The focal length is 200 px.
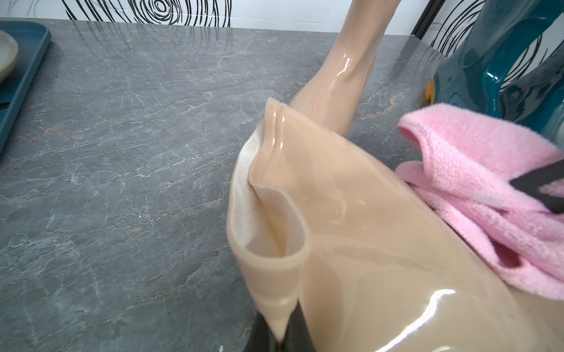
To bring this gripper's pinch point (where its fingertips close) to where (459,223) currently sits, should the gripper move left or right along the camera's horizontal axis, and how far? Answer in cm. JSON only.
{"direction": "right", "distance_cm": 14.8}

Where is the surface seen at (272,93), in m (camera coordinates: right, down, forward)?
(-0.013, -0.132, 0.327)

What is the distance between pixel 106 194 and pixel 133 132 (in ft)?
0.264

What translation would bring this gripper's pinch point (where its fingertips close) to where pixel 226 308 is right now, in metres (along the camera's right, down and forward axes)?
(-0.041, 0.045, 0.058)

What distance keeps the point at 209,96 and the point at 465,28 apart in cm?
75.1

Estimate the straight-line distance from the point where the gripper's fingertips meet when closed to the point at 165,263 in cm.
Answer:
11.9

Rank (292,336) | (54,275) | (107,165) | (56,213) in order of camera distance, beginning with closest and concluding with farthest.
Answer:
(292,336) < (54,275) < (56,213) < (107,165)

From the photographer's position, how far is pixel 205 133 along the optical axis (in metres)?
0.253

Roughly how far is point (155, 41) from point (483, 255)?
0.533 metres

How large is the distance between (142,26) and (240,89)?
26.4 centimetres

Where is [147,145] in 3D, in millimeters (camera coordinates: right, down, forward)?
(-154, -35, 228)

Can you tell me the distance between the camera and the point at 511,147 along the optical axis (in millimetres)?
154

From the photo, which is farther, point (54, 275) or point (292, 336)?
point (54, 275)

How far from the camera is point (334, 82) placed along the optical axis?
0.814 ft

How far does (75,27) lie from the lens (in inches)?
13.74

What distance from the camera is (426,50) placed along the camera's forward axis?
0.574 metres

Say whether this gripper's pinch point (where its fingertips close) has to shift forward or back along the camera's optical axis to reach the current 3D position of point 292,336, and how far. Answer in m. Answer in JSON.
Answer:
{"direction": "back", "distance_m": 0.033}

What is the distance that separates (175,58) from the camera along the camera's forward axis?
341 millimetres

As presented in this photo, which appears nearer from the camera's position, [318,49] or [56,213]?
[56,213]

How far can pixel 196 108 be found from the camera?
0.905 feet

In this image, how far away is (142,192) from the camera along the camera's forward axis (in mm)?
195

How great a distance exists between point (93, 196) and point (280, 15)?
541 millimetres

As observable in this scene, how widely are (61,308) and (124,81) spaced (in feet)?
0.891

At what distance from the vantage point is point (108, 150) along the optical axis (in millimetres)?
216

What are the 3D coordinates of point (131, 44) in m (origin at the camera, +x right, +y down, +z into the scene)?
(-0.261, -0.220, 0.346)

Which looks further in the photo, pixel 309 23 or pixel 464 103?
pixel 309 23

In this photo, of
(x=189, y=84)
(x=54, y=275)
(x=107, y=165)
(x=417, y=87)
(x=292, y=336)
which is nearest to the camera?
(x=292, y=336)
